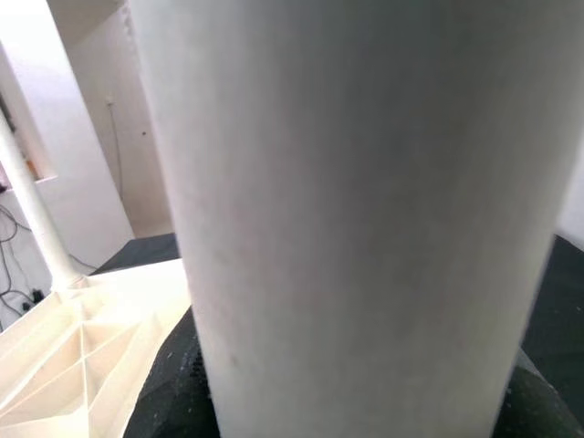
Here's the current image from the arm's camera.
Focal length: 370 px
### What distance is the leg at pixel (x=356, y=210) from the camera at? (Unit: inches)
approx. 1.9 in

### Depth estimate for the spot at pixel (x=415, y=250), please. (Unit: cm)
approx. 5.0 cm

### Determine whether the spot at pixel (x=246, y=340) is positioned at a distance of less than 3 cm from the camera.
no

